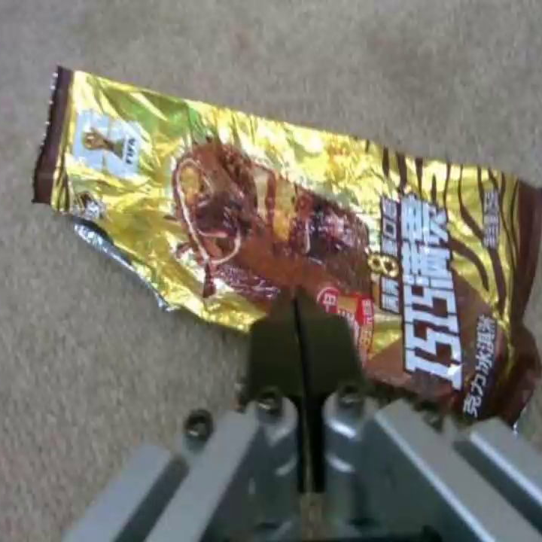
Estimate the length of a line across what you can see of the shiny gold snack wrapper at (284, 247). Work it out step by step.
Real size ≈ 20.3 cm
Edge pixels: (34, 188), (525, 305)
Apparent size = √((525 − 34)² + (305 − 188)²) = 505 px
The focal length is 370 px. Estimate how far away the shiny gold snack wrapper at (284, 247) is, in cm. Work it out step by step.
Depth = focal length × real size / apparent size = 370 × 20.3 / 505 = 14.9 cm
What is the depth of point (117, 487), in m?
0.067
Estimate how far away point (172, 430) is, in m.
0.133
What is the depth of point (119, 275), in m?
0.163
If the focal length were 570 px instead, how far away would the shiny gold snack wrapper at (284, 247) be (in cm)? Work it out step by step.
Depth = focal length × real size / apparent size = 570 × 20.3 / 505 = 22.9 cm
